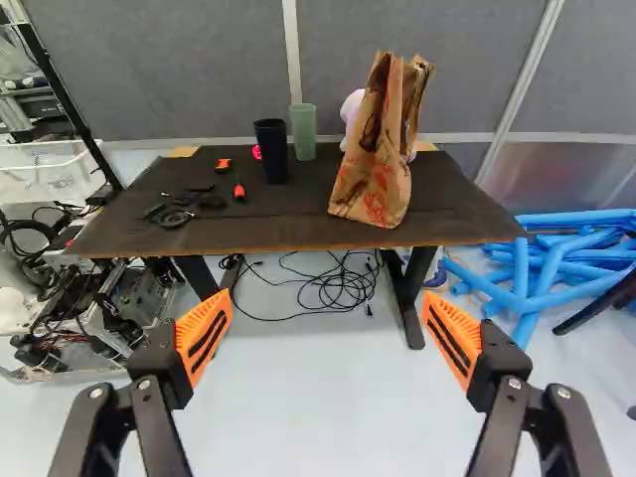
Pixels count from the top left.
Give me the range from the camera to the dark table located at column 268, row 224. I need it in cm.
60.4 centimeters

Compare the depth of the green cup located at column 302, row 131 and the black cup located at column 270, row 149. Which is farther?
the green cup

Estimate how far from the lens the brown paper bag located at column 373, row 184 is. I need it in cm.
55.3 centimeters

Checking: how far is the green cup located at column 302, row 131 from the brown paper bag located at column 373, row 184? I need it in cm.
37.6 centimeters

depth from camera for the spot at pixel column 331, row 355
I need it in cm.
100.3 centimeters

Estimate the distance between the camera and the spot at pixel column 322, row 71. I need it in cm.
93.0 centimeters

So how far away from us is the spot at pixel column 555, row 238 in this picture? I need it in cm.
126.0 centimeters

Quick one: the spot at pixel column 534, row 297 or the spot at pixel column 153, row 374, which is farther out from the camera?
the spot at pixel column 534, row 297

